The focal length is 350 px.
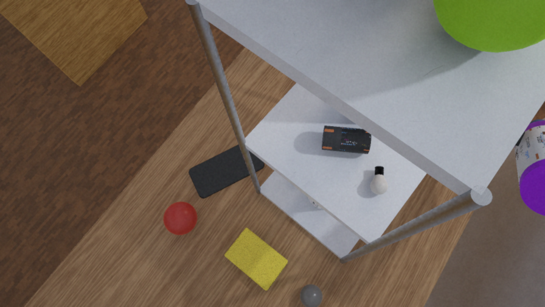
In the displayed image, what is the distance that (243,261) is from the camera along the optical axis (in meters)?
0.68

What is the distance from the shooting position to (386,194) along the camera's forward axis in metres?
0.46

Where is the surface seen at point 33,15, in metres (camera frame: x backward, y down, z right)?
(-1.470, -0.576, -1.001)

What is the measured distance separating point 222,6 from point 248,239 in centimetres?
52.9

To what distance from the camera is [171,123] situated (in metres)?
1.77

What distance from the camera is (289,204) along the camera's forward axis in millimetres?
729

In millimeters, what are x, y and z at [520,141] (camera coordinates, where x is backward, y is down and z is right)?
(-466, -16, 328)

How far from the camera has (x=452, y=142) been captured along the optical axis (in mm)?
202

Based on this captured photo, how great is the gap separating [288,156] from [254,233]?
29.7cm

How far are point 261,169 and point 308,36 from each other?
0.56 metres

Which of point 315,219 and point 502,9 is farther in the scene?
point 315,219

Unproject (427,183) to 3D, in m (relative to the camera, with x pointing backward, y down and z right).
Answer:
(-0.747, 0.064, 0.329)

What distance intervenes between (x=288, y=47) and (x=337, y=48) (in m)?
0.03

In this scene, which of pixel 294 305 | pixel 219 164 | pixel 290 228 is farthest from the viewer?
pixel 219 164

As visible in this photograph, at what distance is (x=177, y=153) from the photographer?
2.620 ft

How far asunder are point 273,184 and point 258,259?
156 millimetres

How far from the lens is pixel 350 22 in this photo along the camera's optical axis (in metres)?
0.23

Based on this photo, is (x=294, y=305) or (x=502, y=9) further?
(x=294, y=305)

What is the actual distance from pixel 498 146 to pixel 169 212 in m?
0.60

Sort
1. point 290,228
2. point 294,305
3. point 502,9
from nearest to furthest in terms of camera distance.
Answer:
point 502,9
point 294,305
point 290,228

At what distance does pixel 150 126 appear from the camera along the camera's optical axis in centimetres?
177.5

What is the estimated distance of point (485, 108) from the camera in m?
0.21
